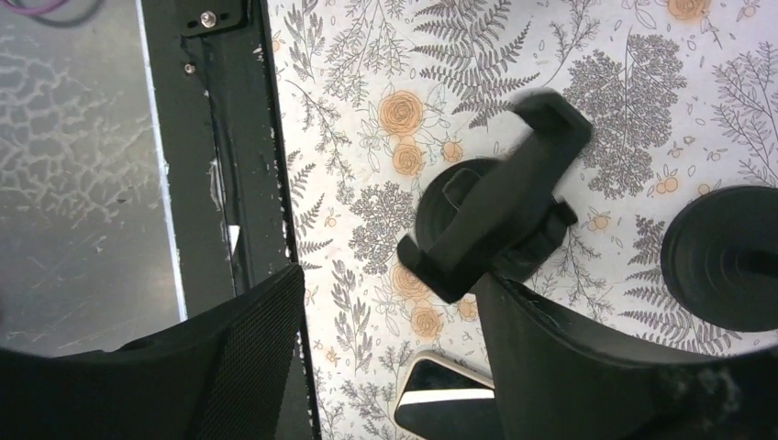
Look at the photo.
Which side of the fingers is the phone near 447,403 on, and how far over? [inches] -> Looks like 1.9 in right.
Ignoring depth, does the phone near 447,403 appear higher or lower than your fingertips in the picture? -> The phone near 447,403 is lower in the picture.
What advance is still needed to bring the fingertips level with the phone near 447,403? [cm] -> Approx. 2.0 cm.
